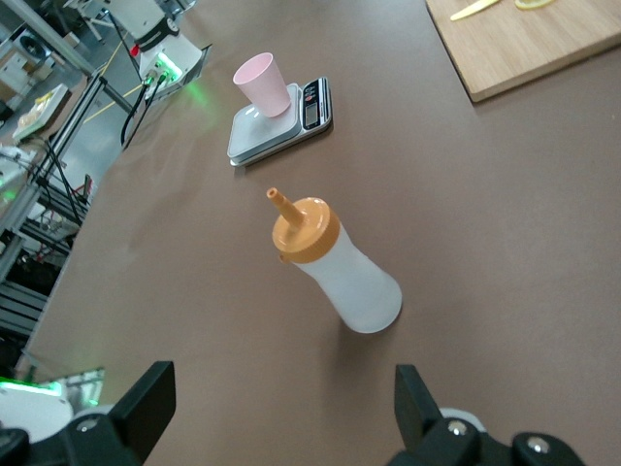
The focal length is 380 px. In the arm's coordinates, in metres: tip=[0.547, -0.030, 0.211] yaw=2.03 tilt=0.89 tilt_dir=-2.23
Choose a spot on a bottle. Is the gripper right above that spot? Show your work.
Bottle: at (309, 235)
Where the gripper would land: (421, 439)
Gap right in the picture: about -0.012 m
Gap up in the picture: about 0.109 m
Picture right, in the arm's axes = (cos(yaw), sin(yaw)) = (cos(2.03), sin(2.03)) = (-0.443, 0.896)
Picture up, in the arm's axes = (-sin(yaw), cos(yaw)) = (-0.896, -0.443)
Move = gap right * picture right + gap up * picture up = -0.012 * (-0.443, 0.896) + 0.109 * (-0.896, -0.443) = (-0.092, -0.059) m
Goal = tip + move = (0.547, -0.030) + (-0.092, -0.059) = (0.455, -0.089) m
Length of the move = sqrt((-0.092)^2 + (-0.059)^2) = 0.109 m
Lined up (within 0.02 m)? 0.109 >= 0.02, so no
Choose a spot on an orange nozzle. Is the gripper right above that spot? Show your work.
Orange nozzle: at (292, 214)
Where the gripper would land: (421, 439)
Gap right in the picture: about -0.018 m
Gap up in the picture: about 0.122 m
Picture right, in the arm's axes = (cos(yaw), sin(yaw)) = (cos(2.03), sin(2.03)) = (-0.443, 0.896)
Picture up, in the arm's axes = (-sin(yaw), cos(yaw)) = (-0.896, -0.443)
Move = gap right * picture right + gap up * picture up = -0.018 * (-0.443, 0.896) + 0.122 * (-0.896, -0.443) = (-0.101, -0.070) m
Goal = tip + move = (0.547, -0.030) + (-0.101, -0.070) = (0.446, -0.100) m
Length of the move = sqrt((-0.101)^2 + (-0.070)^2) = 0.123 m
Lined up (within 0.02 m)? 0.123 >= 0.02, so no
